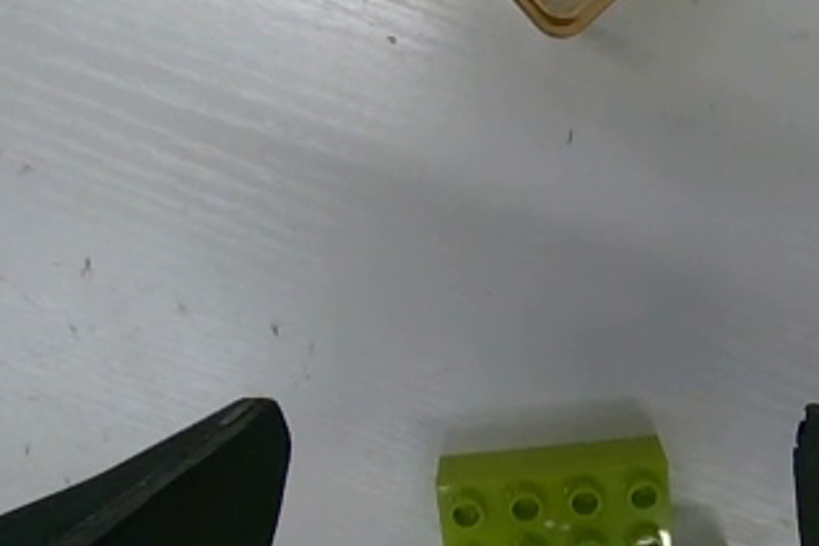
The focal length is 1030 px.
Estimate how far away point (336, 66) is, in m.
0.260
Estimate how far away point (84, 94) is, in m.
0.258
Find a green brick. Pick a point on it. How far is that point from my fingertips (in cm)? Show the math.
Where the fingertips would meet: pixel (522, 430), depth ≈ 14.9 cm
Green brick: pixel (583, 508), depth ≈ 27.7 cm
Ahead = object depth - fingertip depth = 27.7 - 14.9 = 12.8 cm
Right of the fingertips ≈ 1.1 cm
Down from the fingertips ≈ 3.5 cm
Straight-line distance = √(ahead² + right² + down²) = √(12.8² + 1.1² + 3.5²) = 13.3 cm
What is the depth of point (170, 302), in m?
0.274
